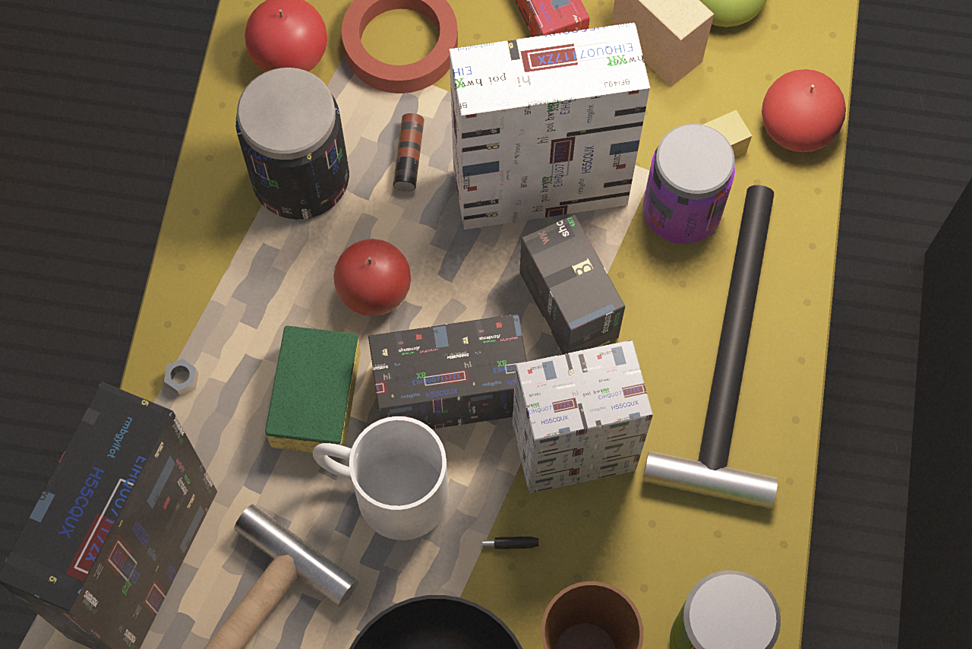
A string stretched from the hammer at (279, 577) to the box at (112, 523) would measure 22 cm.
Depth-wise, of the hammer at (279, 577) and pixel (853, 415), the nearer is the hammer at (279, 577).
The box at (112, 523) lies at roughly 116 cm from the camera.
